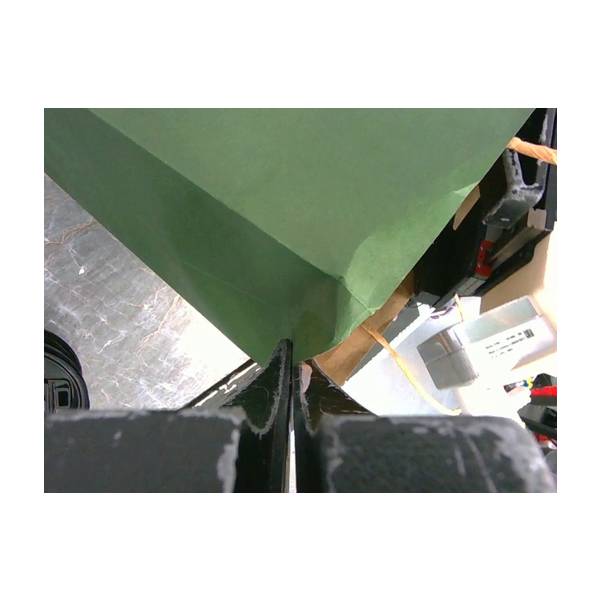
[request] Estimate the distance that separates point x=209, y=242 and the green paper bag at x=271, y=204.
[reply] 0.034 meters.
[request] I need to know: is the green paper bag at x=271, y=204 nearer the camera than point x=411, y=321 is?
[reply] Yes.
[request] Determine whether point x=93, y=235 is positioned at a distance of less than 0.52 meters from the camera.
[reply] Yes.
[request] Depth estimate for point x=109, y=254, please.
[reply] 0.288 meters.
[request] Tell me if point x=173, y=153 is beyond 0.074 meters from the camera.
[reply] Yes.
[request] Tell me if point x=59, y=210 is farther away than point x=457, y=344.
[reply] Yes.
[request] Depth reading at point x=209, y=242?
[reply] 0.126 meters.
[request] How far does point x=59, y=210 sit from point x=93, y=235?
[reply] 0.029 meters.
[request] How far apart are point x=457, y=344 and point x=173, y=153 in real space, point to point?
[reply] 0.124 meters.
